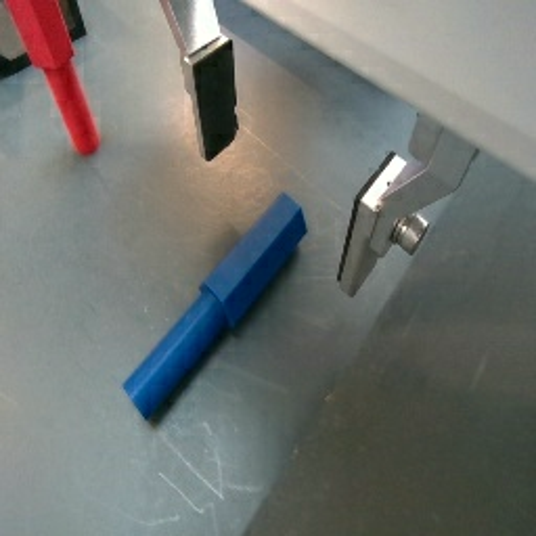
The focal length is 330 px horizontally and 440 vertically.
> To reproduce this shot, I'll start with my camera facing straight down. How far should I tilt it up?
34°
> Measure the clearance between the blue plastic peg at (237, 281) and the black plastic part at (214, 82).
0.035m
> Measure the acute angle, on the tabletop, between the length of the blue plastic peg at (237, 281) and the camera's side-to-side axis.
47°
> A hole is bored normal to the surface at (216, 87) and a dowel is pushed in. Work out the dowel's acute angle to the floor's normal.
84°
